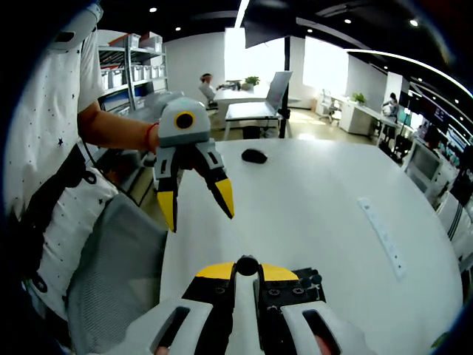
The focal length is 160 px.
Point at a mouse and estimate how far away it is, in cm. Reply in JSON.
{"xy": [253, 155], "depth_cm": 57.1}
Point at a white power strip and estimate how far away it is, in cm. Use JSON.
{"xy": [372, 214], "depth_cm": 37.9}
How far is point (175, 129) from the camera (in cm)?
19.0
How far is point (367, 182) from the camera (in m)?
0.495
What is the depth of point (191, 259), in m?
0.303
